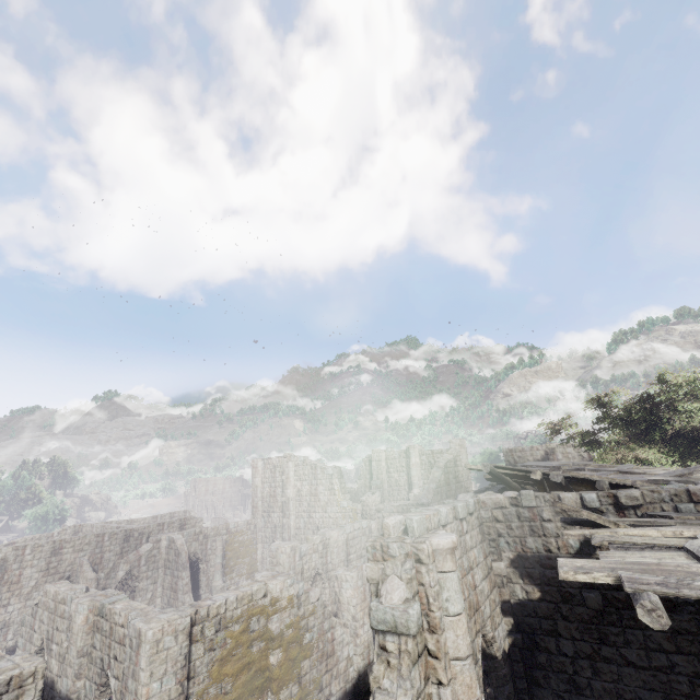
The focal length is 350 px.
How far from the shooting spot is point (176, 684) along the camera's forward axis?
10531mm

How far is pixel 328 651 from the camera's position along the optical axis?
15719 millimetres

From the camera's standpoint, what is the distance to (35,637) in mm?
15922

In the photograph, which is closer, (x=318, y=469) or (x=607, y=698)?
(x=607, y=698)

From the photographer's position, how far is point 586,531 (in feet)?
25.5

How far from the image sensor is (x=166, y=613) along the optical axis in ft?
37.7

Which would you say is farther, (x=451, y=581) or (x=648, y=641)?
(x=648, y=641)

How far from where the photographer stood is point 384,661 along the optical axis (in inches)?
230

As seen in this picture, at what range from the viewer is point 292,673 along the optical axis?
13586 mm

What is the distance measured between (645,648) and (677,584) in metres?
6.32

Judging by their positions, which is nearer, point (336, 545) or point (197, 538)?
point (336, 545)

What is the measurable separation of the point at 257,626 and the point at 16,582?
23046 millimetres

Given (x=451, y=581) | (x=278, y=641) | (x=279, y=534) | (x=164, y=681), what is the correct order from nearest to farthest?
(x=451, y=581) → (x=164, y=681) → (x=278, y=641) → (x=279, y=534)

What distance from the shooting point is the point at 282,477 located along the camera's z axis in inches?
1396

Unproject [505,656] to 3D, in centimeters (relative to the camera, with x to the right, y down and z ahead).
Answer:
(427, 840, 958)

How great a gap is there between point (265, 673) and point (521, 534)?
10754 millimetres

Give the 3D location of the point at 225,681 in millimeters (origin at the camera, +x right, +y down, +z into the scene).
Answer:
(-4193, 11211, 11820)

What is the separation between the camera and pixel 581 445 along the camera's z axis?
2194 centimetres

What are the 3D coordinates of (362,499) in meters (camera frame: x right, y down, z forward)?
(1.07, 12.64, 29.64)

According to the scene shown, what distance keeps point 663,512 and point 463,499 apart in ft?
15.7

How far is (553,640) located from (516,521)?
3.04 metres

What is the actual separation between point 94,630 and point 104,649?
1.10 metres

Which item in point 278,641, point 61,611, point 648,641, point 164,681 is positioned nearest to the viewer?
point 648,641
